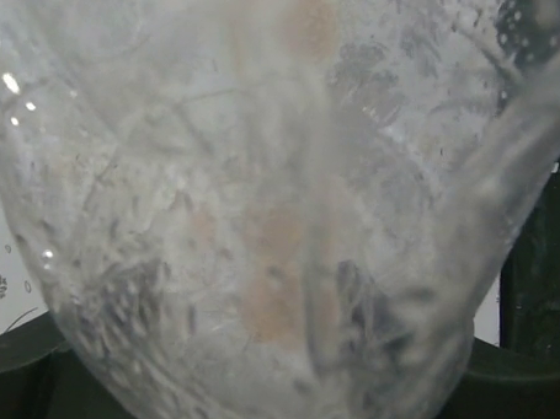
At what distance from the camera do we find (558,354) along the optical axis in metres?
0.26

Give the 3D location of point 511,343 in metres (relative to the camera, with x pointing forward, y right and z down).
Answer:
(0.257, 0.120, 0.070)

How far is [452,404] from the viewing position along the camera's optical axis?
66mm

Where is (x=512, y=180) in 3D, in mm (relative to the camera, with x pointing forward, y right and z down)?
(262, 123, -16)

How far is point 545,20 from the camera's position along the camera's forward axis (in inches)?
10.37

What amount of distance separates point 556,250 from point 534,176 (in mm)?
41

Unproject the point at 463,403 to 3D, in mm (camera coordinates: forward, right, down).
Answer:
(63, 23, 25)

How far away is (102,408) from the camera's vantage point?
0.304 ft

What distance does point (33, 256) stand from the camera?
232mm

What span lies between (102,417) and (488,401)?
7.2cm

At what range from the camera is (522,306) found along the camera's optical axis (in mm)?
259

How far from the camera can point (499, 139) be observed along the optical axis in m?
0.26

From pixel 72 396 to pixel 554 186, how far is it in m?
0.26

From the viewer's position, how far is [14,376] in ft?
0.20

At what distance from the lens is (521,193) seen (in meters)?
0.26

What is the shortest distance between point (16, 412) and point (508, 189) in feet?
0.84
